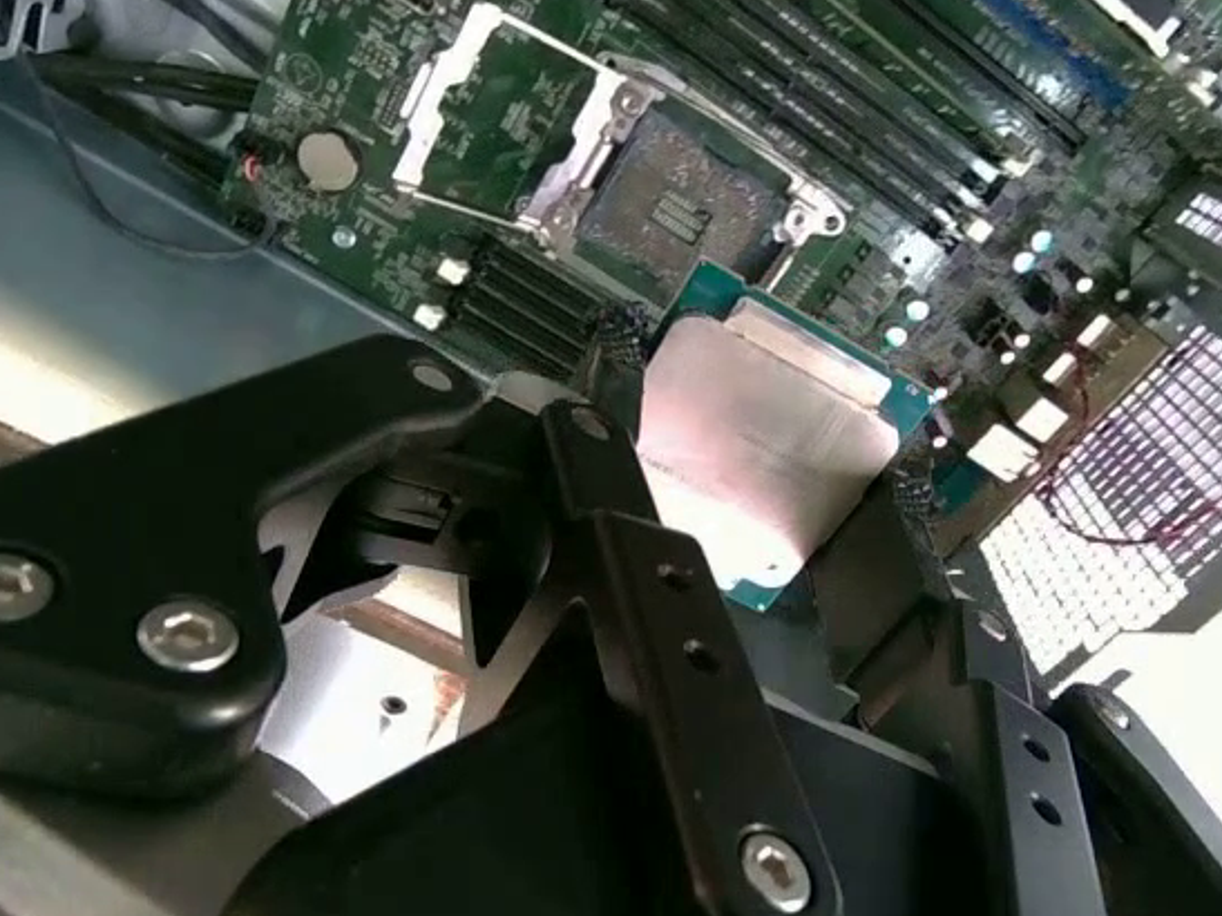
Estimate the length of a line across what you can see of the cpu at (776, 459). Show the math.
Physical size ≈ 4.3 cm
Edge pixels: (651, 359), (847, 516)
Apparent size = √((847 - 651)² + (516 - 359)²) = 251 px
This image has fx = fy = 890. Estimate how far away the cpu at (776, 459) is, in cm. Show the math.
Distance from the camera = focal length × physical size / apparent size = 890 × 4.3 / 251 = 15.2 cm
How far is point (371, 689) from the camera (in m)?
0.422
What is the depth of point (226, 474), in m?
0.078
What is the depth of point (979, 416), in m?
0.346
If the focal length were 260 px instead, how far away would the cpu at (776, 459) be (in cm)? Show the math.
Distance from the camera = focal length × physical size / apparent size = 260 × 4.3 / 251 = 4.5 cm
